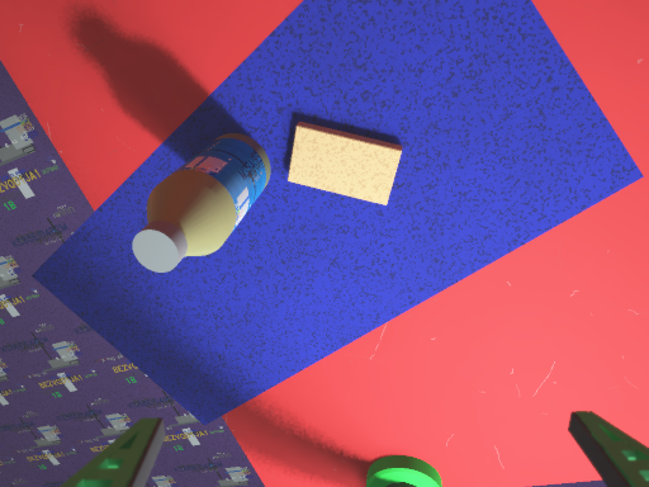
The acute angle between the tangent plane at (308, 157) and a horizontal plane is 0 deg.
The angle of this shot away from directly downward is 30 deg.
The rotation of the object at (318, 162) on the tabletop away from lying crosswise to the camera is 11 deg.
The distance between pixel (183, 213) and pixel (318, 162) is 14 cm.
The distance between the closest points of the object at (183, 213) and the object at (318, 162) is 2 cm.
